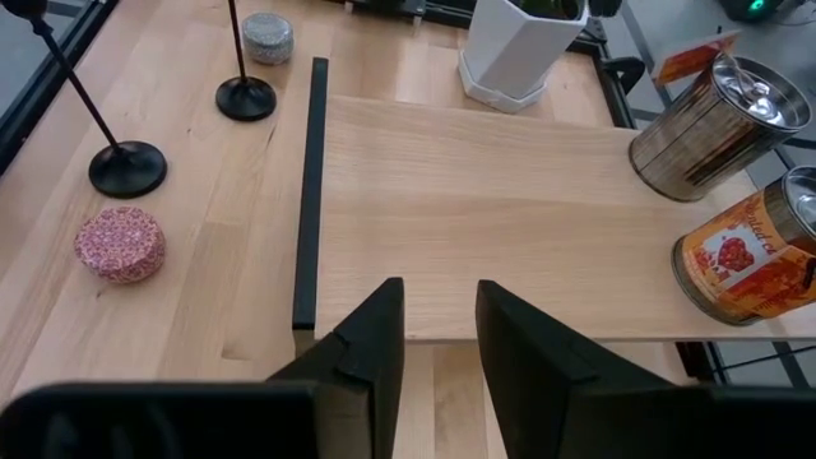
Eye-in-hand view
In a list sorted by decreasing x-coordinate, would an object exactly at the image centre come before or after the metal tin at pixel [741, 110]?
after
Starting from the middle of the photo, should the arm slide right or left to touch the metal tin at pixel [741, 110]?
right
